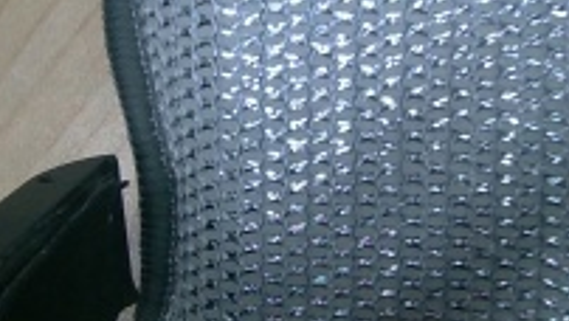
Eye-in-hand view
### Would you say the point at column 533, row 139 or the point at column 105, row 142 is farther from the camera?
The point at column 105, row 142

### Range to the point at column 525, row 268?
9.0 centimeters

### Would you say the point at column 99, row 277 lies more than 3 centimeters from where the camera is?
Yes

